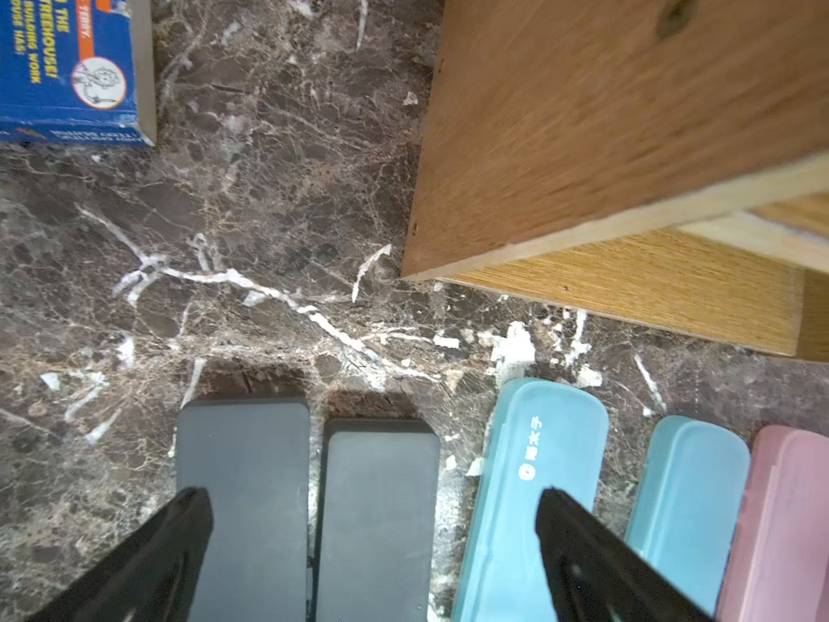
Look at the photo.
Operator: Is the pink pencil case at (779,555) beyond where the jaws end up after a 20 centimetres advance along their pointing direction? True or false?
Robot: false
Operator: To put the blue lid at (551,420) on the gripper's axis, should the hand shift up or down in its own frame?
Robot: down
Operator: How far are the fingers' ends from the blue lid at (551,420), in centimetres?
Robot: 17.6 centimetres
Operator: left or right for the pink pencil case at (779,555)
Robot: right
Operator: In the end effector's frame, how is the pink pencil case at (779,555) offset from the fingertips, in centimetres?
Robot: right 32.4 centimetres; down 20.0 centimetres; forward 10.1 centimetres
